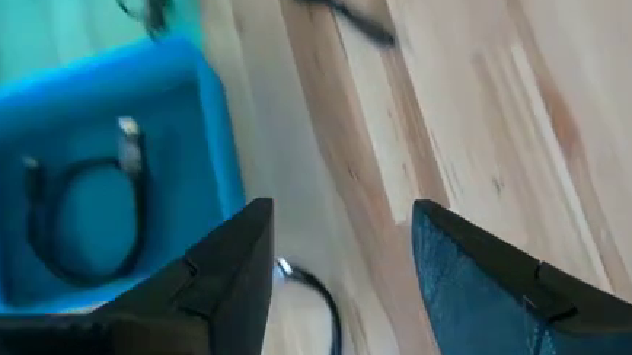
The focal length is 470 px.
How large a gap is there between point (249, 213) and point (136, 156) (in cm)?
33.8

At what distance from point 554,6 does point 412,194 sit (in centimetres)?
18.4

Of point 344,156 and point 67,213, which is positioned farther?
point 67,213

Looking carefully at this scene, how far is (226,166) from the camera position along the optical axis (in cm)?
35.9

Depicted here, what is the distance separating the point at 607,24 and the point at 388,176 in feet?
0.666

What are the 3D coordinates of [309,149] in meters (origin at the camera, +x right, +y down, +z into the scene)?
(-0.006, -0.024, 0.395)

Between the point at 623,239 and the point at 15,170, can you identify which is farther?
the point at 15,170

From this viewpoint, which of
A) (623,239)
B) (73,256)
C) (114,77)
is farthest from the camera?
(73,256)

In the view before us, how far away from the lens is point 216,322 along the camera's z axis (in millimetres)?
60

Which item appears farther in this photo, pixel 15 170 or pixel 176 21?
pixel 15 170

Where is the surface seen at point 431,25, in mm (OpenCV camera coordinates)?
(95, -125, 382)

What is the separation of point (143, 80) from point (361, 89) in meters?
0.189

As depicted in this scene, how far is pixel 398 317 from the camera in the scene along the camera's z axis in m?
0.368

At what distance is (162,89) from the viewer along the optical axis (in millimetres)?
425

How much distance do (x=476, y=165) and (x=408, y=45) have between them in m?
0.111

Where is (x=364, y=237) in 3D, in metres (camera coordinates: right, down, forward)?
(0.038, 0.047, 0.379)

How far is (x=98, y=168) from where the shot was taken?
43.2 centimetres

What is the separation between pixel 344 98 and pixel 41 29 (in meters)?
0.321

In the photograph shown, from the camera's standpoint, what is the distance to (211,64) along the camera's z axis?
16.55 inches

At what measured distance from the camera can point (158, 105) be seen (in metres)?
0.426

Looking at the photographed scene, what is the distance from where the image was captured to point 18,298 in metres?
0.433

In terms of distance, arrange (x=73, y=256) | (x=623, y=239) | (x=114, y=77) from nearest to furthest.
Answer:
(x=623, y=239) → (x=114, y=77) → (x=73, y=256)

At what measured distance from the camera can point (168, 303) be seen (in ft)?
0.205
